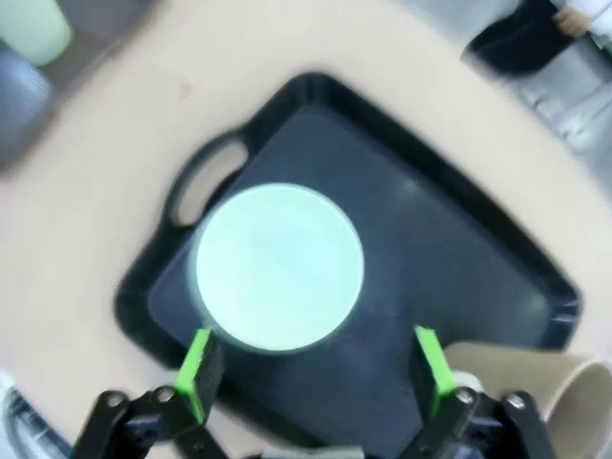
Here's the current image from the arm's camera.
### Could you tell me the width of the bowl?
11.6 cm

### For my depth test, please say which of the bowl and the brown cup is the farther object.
the bowl

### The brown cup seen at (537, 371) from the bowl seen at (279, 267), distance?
18.3 cm

